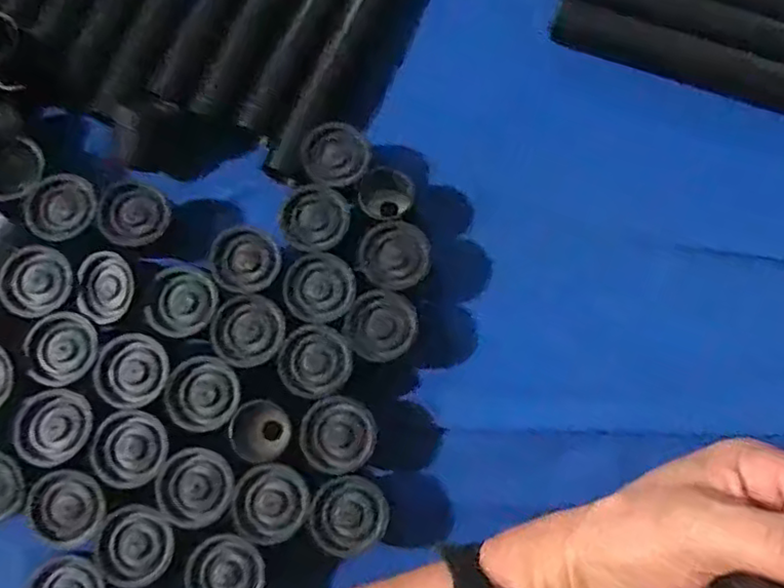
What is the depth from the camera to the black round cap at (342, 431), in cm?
32.3
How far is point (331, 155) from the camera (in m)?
0.341
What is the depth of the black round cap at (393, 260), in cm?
34.1
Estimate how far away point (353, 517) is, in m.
0.303
